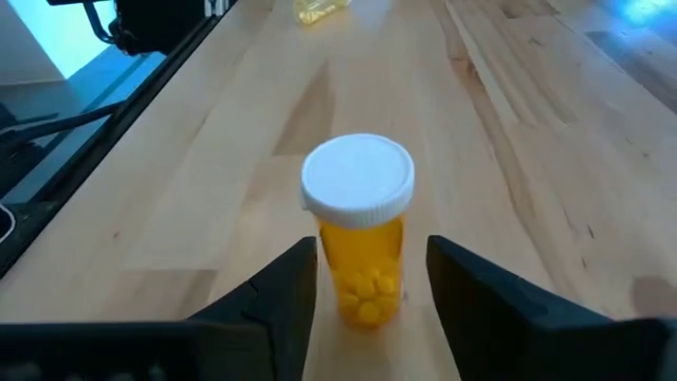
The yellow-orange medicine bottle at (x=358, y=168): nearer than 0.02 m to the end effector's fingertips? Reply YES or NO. NO.
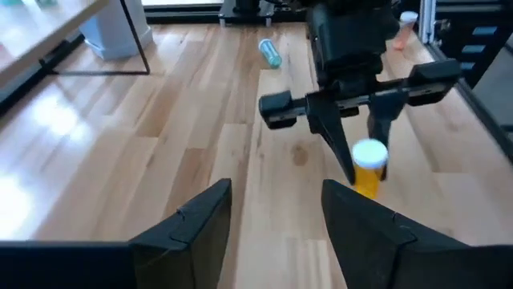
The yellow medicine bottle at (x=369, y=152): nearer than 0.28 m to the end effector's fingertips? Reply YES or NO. YES.
